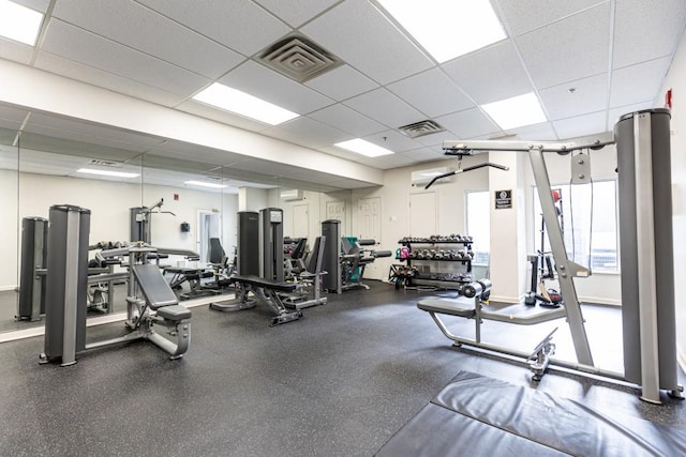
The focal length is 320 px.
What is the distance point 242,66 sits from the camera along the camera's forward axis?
3.17 metres

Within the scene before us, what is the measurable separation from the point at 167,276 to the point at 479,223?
689cm

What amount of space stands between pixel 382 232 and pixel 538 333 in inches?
193

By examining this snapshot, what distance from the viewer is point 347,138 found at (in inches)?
217

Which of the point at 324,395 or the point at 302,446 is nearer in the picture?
the point at 302,446

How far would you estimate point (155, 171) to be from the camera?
5574mm

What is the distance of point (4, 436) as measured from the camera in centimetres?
185

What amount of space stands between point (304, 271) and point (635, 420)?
4.75m

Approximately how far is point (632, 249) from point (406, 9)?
239 cm

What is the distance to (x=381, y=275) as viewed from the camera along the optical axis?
8352 mm

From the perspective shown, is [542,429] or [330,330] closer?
[542,429]

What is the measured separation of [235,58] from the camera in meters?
3.02

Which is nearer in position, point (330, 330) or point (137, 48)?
point (137, 48)

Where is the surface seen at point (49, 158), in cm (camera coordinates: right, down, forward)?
(-418, -99, 452)

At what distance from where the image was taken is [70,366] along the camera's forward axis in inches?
113

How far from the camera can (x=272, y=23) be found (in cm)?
252

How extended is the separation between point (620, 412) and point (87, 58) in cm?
512

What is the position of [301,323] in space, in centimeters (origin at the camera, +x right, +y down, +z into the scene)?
(-55, 128, 425)

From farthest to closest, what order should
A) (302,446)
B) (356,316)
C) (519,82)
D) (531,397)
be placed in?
(356,316)
(519,82)
(531,397)
(302,446)

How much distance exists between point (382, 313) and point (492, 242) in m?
2.42

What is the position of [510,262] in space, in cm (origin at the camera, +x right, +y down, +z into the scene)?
(285, 58, 538)

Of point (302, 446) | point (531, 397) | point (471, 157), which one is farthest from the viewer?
point (471, 157)

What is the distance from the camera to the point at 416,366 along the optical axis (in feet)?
9.19
